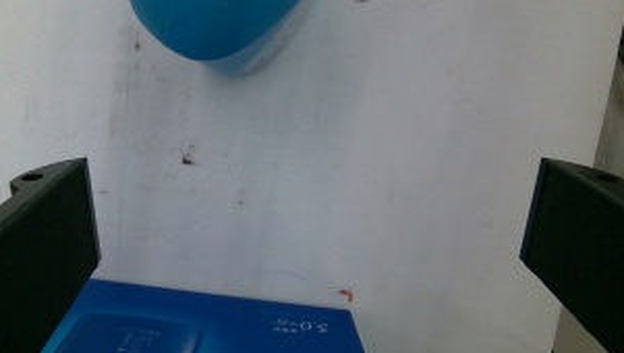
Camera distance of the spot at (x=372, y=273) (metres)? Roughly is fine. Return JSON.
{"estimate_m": 0.30}
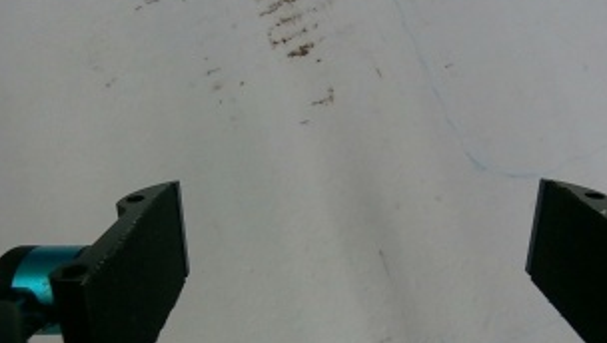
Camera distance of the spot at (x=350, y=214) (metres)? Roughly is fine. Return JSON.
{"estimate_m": 0.24}
